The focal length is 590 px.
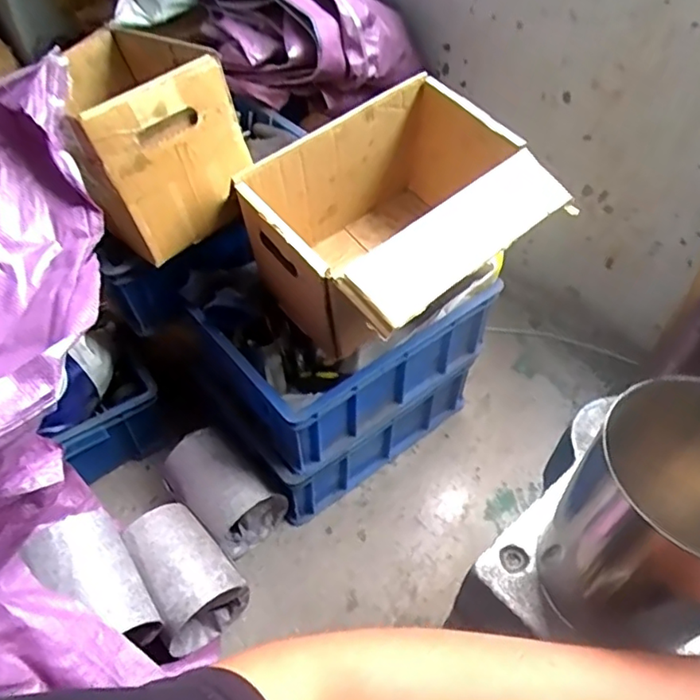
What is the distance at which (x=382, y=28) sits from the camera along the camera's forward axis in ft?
3.368

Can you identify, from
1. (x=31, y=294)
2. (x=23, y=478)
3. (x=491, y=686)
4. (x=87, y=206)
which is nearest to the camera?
(x=491, y=686)

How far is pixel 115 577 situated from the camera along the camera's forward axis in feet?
2.367

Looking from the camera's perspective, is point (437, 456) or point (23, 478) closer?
point (23, 478)

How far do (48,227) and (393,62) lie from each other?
0.686 metres

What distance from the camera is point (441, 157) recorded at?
91.6cm

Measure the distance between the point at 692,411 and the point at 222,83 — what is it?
2.067ft

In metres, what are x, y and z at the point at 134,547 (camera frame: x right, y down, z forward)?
(-0.293, 0.269, 0.798)

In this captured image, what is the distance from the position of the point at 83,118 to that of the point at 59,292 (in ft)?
0.657

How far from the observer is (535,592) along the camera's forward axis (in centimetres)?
43.8

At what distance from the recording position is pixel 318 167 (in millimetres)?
792

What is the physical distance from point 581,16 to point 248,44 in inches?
21.85

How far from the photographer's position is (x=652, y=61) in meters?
0.918

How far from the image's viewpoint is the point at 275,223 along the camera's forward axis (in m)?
0.676

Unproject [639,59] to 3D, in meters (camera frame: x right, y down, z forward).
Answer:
(0.457, -0.460, 0.927)

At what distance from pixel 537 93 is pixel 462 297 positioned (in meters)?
0.494

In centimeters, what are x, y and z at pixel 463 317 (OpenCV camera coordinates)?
(16.9, -4.8, 87.3)

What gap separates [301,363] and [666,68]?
734mm

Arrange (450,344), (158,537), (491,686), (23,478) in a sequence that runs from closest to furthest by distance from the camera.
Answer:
(491,686), (23,478), (158,537), (450,344)

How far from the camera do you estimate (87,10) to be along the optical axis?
157.1 cm

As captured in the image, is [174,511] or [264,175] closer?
[264,175]

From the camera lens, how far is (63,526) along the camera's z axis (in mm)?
733

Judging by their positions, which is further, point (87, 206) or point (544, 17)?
point (544, 17)
